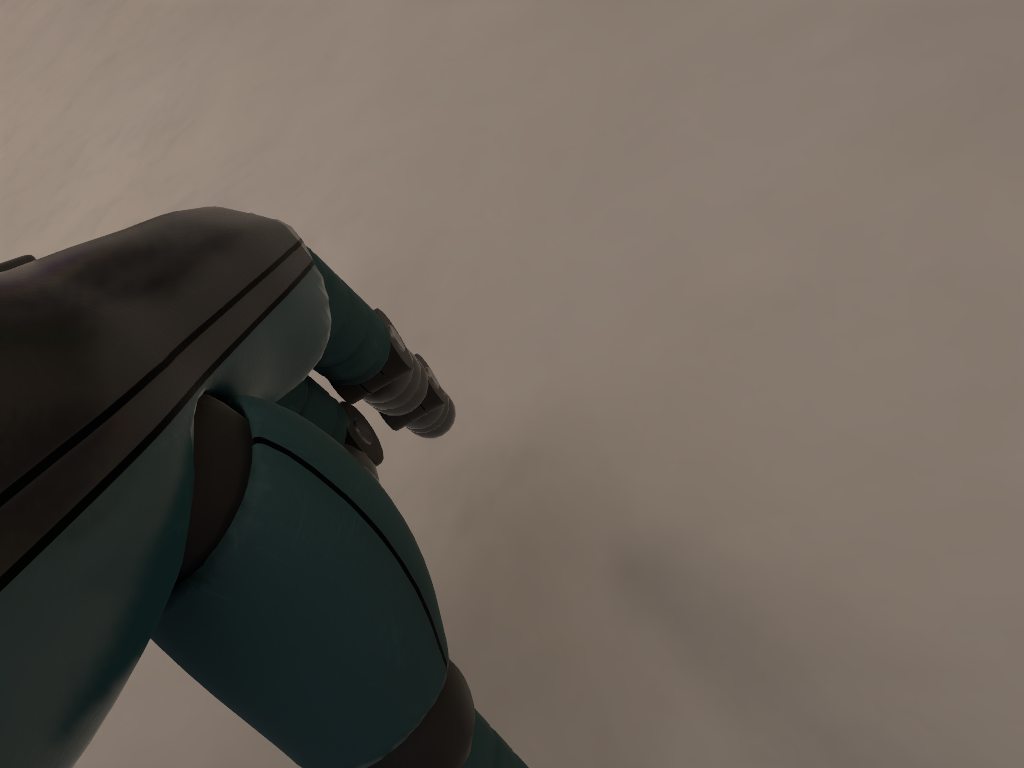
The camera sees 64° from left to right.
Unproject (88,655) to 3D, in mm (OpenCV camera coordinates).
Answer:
(-34, 22, 66)

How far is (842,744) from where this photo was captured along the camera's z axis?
0.568ft

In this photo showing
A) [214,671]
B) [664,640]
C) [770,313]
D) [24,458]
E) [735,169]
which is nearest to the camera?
[24,458]

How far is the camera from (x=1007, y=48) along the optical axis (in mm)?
249

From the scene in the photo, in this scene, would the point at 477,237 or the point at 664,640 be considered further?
the point at 477,237

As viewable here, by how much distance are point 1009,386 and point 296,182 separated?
334 mm

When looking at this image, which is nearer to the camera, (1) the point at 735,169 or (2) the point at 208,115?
(1) the point at 735,169

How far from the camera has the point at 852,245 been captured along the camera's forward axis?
238 mm

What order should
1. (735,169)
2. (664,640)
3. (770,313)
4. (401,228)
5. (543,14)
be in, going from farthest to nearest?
(543,14), (401,228), (735,169), (770,313), (664,640)

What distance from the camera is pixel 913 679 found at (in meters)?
0.173

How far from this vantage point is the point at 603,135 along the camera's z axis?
1.048ft

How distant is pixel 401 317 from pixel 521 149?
0.287 ft

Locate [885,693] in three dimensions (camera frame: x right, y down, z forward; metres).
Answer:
(0.079, 0.065, 0.174)

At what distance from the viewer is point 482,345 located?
0.949ft

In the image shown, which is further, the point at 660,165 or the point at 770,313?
the point at 660,165

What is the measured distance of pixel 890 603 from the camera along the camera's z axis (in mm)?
183

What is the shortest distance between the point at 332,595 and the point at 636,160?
24.6cm

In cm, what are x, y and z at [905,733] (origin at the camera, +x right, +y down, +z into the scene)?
(8.0, 7.1, 16.9)

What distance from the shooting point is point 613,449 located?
240 mm

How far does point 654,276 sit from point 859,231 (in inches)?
2.45

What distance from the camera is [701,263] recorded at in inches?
10.29

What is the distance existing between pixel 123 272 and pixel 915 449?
17.8cm

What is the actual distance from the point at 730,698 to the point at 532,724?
51 mm
